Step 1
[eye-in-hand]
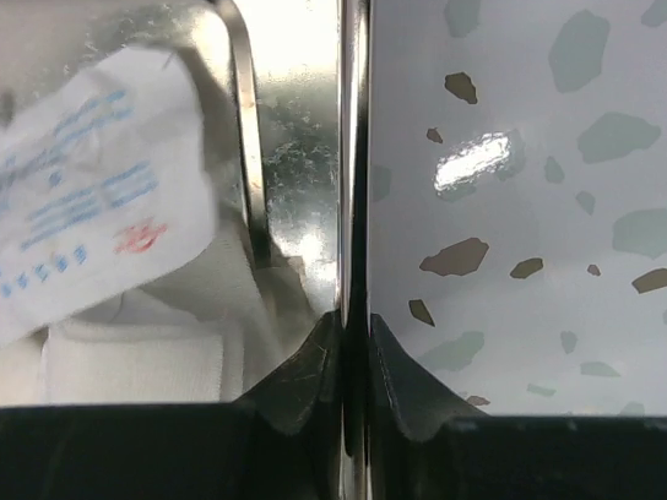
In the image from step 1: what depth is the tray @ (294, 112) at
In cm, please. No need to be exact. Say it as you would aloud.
Thirteen centimetres
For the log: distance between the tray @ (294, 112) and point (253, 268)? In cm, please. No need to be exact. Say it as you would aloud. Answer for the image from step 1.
Five centimetres
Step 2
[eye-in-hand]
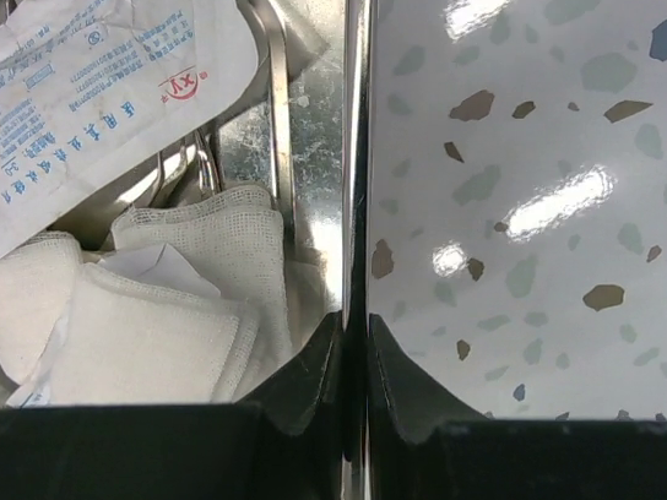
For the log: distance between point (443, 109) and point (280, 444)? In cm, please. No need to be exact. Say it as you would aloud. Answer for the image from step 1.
Eleven centimetres
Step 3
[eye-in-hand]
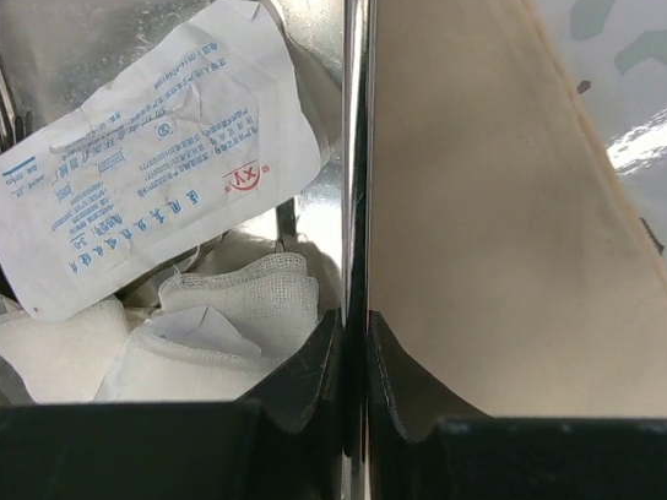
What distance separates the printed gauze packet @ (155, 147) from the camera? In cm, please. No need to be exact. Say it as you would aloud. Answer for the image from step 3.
Thirteen centimetres
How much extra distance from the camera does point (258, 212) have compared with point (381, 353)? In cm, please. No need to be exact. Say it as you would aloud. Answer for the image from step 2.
Five centimetres
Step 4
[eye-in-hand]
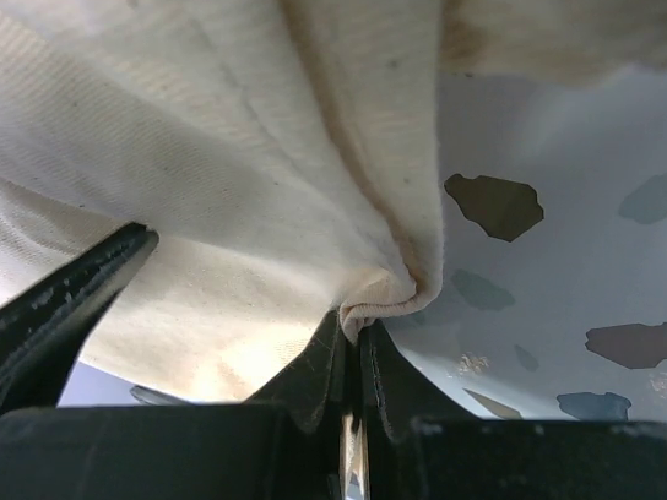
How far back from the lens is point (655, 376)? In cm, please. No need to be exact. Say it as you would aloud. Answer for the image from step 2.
Twenty-four centimetres
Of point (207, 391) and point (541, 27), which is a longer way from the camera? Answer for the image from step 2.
Point (541, 27)
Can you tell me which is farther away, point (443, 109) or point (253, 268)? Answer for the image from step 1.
Point (253, 268)
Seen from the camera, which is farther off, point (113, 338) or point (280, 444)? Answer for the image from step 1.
Point (113, 338)
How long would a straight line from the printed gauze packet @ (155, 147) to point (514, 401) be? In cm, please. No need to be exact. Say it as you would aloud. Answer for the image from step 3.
Sixteen centimetres
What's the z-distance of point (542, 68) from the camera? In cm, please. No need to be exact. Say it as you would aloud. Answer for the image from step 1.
Twelve centimetres
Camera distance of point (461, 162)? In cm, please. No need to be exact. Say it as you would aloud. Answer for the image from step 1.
Thirteen centimetres
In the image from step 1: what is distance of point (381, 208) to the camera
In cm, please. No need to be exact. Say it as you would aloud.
Fourteen centimetres
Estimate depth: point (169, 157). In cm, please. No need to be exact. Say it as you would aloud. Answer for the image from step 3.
Thirteen centimetres
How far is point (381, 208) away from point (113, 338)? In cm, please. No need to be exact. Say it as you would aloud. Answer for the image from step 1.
Ten centimetres
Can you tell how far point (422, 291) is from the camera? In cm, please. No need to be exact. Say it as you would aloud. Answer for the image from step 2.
Twenty-six centimetres
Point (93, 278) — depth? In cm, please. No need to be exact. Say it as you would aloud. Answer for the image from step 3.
Fifteen centimetres
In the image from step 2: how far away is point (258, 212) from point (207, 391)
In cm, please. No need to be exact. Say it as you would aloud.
Six centimetres
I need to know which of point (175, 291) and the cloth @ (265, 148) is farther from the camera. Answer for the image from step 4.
Point (175, 291)
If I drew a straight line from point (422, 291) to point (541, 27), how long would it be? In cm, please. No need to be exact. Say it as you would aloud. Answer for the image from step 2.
Thirteen centimetres
